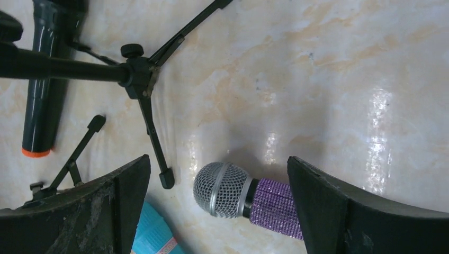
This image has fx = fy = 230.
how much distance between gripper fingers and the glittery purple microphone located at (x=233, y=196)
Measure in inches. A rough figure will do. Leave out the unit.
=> 2
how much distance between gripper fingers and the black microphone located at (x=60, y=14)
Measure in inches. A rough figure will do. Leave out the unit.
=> 10
